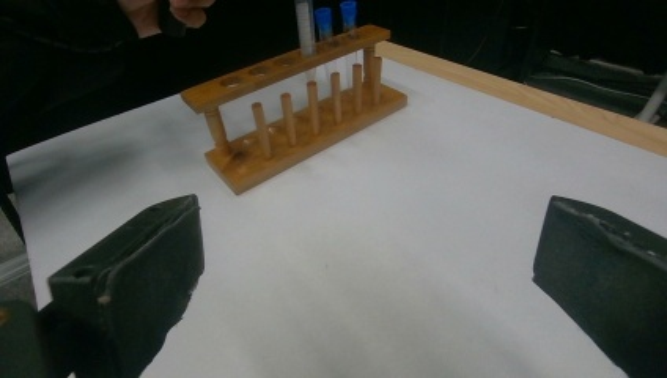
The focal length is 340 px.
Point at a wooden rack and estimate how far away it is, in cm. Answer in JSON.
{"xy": [249, 159], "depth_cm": 34.2}
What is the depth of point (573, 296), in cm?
7.7
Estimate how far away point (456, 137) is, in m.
0.372
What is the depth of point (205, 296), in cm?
24.8
